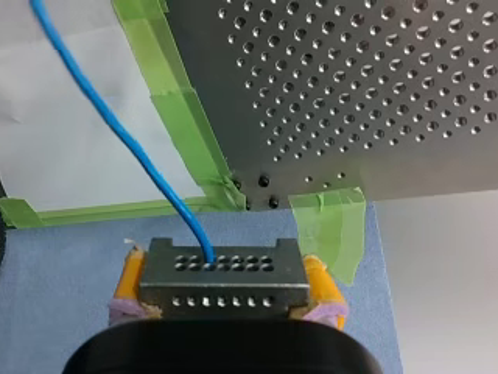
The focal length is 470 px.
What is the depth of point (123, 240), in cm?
66.4
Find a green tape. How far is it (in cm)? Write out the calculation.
Location: (329, 212)
Edge pixels: (326, 191), (336, 278)
Apparent span = sqrt((336 - 326)**2 + (278 - 191)**2) = 88 px
Physical span ~ 8.3 cm
Depth = focal length * physical span / apparent span = 470 * 8.3 / 88 = 44.3 cm
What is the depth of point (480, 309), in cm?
59.6
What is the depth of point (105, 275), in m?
0.688
